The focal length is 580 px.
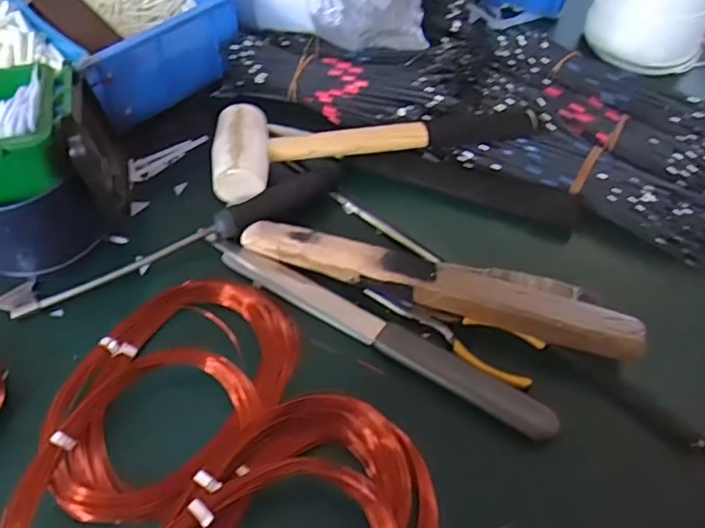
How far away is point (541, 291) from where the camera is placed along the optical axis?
15.66 inches

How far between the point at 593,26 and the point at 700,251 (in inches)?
11.71

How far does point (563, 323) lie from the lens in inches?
14.61

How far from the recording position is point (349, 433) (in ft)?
1.107

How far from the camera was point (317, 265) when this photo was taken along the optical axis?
41.4cm

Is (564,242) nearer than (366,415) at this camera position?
No

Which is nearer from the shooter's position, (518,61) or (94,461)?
(94,461)

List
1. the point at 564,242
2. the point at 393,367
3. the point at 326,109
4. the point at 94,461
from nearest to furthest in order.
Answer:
the point at 94,461 → the point at 393,367 → the point at 564,242 → the point at 326,109

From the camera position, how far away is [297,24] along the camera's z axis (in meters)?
0.519

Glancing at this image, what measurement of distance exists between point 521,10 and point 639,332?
444 mm

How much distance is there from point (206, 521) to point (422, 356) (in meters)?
0.164

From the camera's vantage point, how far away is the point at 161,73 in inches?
19.60

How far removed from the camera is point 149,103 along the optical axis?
50.8 cm

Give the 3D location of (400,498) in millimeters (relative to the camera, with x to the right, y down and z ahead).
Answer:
(26, 128, 323)

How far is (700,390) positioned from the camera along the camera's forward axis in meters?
0.422

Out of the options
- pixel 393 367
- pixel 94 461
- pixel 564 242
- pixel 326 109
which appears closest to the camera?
pixel 94 461

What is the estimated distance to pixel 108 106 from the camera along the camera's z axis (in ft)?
1.573

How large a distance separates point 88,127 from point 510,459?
37.1cm

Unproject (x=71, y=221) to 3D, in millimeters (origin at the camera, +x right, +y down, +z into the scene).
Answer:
(-200, -30, 401)

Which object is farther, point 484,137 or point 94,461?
point 484,137

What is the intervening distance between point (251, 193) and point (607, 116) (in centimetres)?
30.9

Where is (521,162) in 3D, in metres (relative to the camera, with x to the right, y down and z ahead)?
(0.136, -0.082, 0.468)

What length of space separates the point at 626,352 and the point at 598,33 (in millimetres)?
395
